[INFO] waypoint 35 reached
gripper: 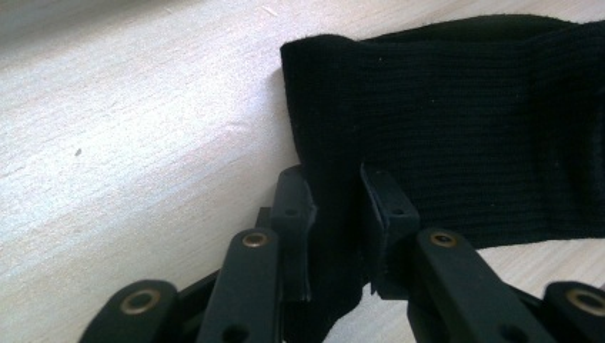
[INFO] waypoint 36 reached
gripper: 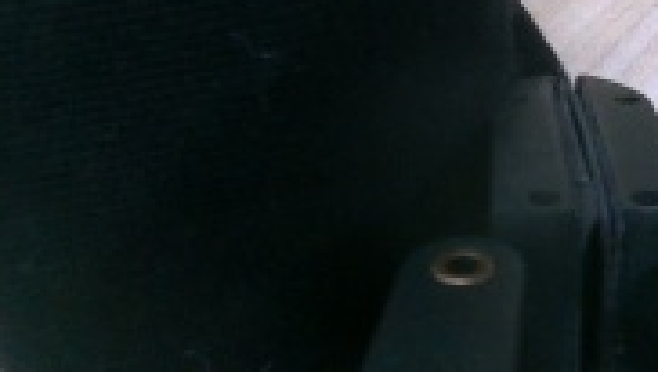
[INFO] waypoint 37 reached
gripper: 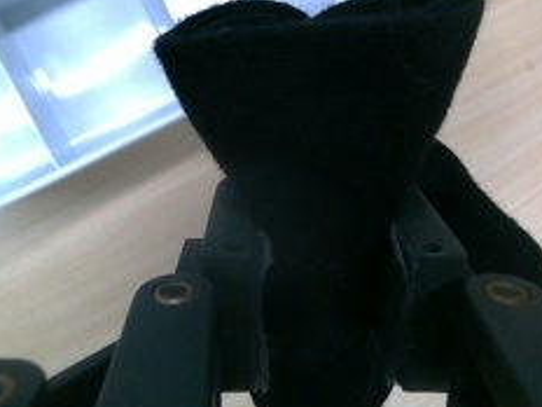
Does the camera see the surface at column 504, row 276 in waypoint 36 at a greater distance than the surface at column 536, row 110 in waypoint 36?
No
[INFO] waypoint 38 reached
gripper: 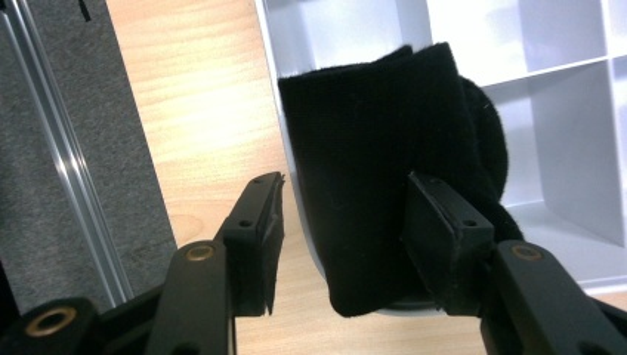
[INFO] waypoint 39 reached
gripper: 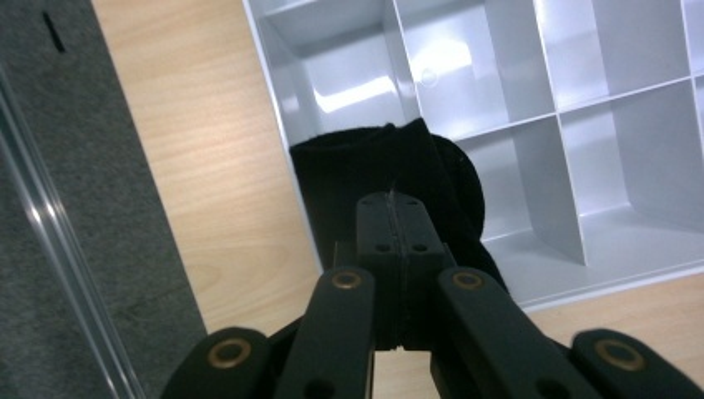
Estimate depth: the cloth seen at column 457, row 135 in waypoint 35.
Around 9.8 cm
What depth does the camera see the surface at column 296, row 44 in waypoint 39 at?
Around 20.4 cm
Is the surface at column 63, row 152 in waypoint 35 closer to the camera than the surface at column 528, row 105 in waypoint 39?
Yes
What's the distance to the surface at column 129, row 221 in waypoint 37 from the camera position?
Around 24.0 cm
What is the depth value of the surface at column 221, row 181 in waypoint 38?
Around 20.1 cm
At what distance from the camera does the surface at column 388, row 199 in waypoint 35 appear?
Around 7.8 cm
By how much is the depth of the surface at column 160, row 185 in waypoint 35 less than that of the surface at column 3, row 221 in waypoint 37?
12.4 cm
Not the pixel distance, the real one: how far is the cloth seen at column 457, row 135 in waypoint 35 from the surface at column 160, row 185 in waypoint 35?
Around 9.8 cm
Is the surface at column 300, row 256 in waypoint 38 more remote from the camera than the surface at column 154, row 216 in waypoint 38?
No
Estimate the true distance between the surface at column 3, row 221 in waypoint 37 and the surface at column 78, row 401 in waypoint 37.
Around 18.7 cm
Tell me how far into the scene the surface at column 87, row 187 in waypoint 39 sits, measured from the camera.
Around 86.6 cm
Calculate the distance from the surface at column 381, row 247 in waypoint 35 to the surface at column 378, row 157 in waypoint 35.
Around 3.2 cm
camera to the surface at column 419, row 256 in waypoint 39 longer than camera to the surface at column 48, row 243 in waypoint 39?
No
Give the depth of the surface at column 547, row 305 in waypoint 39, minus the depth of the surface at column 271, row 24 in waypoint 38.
3.5 cm
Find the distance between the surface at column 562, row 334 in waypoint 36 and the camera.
Around 7.9 cm
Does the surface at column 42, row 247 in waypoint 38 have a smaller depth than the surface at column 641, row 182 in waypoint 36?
No
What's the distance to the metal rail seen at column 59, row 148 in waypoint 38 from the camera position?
Around 87.9 cm
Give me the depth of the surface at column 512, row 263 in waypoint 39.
Around 20.0 cm
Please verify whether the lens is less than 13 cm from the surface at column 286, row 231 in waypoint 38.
No
